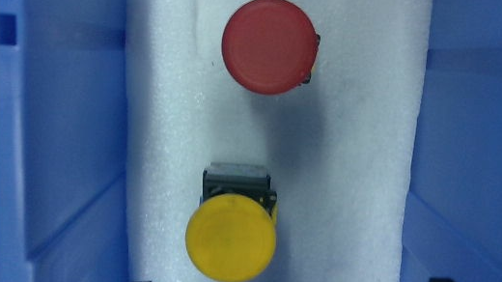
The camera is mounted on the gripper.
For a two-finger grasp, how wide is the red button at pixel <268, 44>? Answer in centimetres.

3.8 cm

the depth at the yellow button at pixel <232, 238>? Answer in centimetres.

19.5 cm

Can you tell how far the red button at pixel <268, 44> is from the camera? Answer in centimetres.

17.5 cm

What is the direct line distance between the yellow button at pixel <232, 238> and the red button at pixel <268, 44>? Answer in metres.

0.084 m

